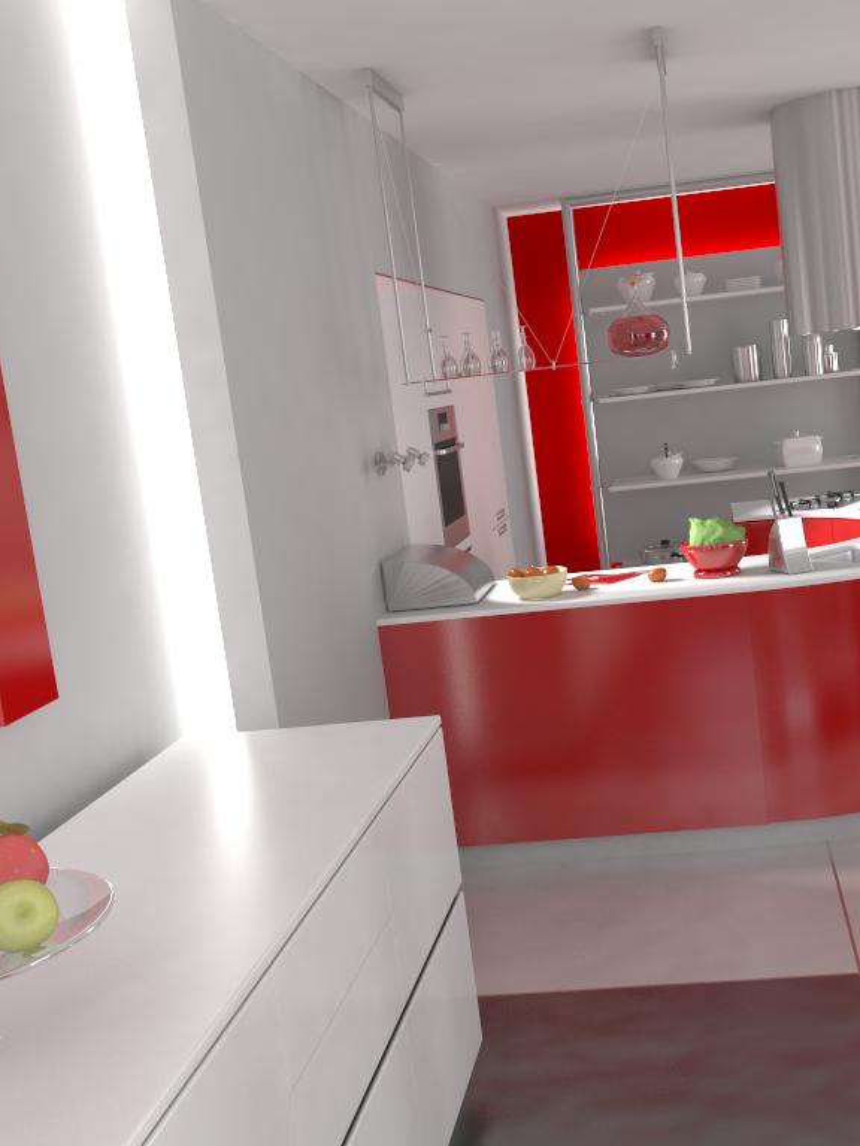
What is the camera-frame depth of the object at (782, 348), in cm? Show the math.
Edges: (779, 319), (782, 378)
Physical size parallel to the image plane ≈ 33.9 cm
Apparent size = sqrt((782 - 779)^2 + (378 - 319)^2) = 59 px
Focal length ≈ 1320 px
Depth = focal length * physical size / apparent size = 1320 * 33.9 / 59 = 758.4 cm
